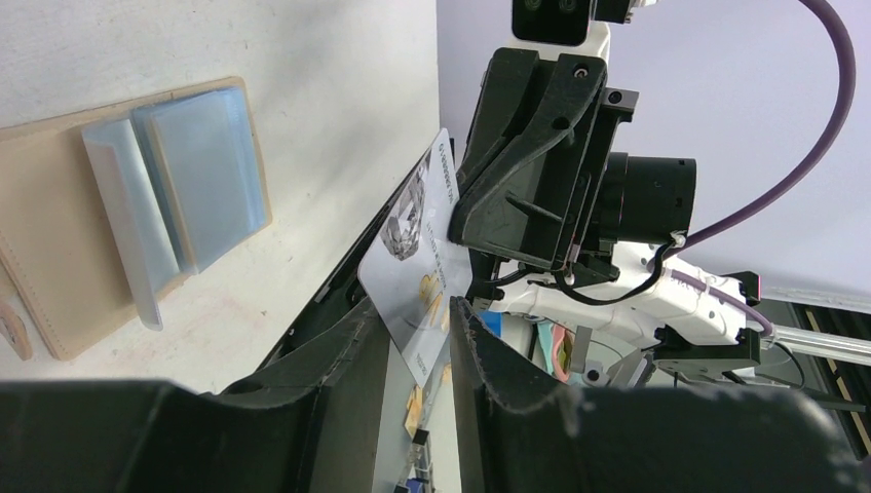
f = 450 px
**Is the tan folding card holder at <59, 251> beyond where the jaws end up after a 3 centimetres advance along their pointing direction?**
Yes.

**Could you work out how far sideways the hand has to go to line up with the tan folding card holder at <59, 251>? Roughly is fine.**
Left by 16 centimetres.

